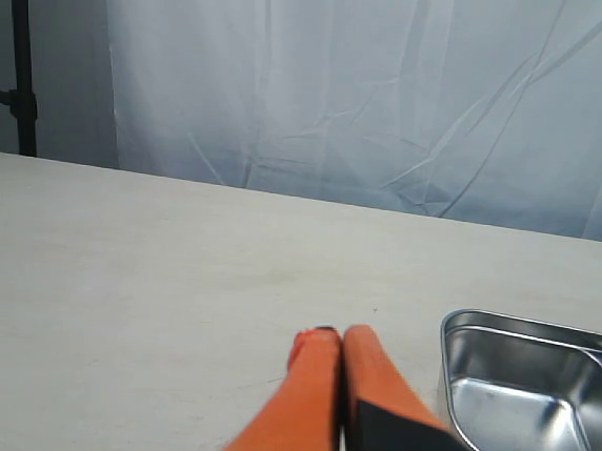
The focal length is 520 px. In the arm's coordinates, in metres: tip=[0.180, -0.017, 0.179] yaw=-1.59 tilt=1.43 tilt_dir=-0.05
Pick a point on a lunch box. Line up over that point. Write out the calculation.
Lunch box: at (525, 421)
Going straight down, the gripper lands: below the image
Gap right in the image ≈ 0.185 m
Gap up in the image ≈ 0.187 m
Image right, in the arm's axes = (cos(yaw), sin(yaw)) = (cos(-1.59), sin(-1.59)) = (-0.019, -1.000)
Image up, in the arm's axes = (-sin(yaw), cos(yaw)) = (1.000, -0.019)
Move = gap right · image right + gap up · image up = 0.185 · (-0.019, -1.000) + 0.187 · (1.000, -0.019) = (0.183, -0.189) m
Goal = tip + move = (0.180, -0.017) + (0.183, -0.189) = (0.363, -0.206) m
Distance to move = √(0.183² + (-0.189)²) = 0.263 m
Lined up before moving (within 0.02 m)? 0.263 ≥ 0.02, so no
